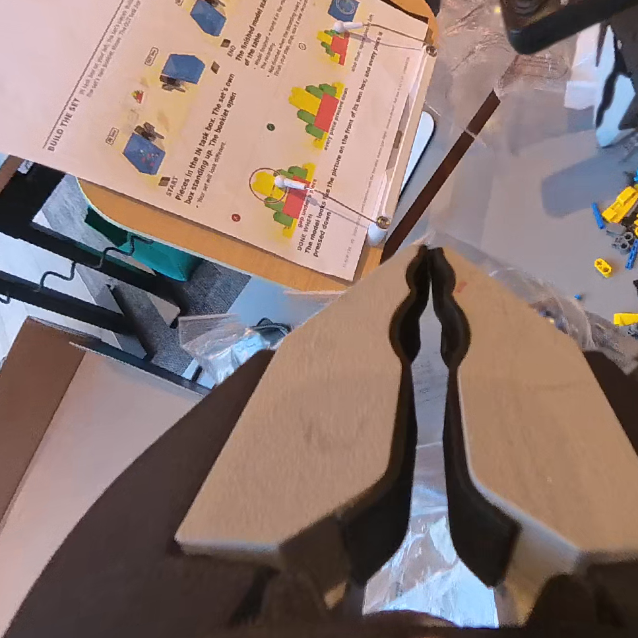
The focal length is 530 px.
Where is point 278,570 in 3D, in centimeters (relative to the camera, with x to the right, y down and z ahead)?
(-0.4, 2.9, 6.6)

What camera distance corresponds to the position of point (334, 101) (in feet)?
1.556

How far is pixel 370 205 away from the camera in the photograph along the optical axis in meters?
0.462

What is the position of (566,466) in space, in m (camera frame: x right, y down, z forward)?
(0.035, 0.021, 0.069)

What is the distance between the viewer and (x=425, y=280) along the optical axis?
122 mm

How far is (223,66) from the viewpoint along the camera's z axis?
1.476ft

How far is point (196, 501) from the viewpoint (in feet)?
0.248

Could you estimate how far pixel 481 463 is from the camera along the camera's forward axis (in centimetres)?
7.2

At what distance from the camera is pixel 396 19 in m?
0.503

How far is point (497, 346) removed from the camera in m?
0.092

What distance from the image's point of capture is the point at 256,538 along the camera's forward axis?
0.069 m
